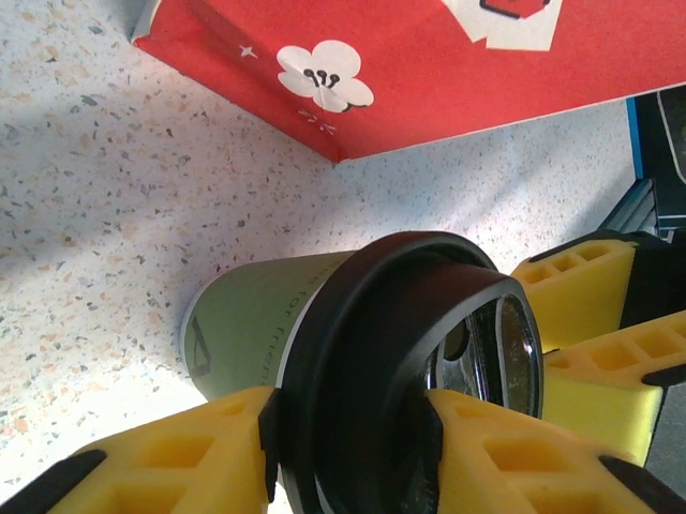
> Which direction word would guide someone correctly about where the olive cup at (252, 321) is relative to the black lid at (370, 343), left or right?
left
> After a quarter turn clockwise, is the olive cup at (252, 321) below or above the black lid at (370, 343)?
above
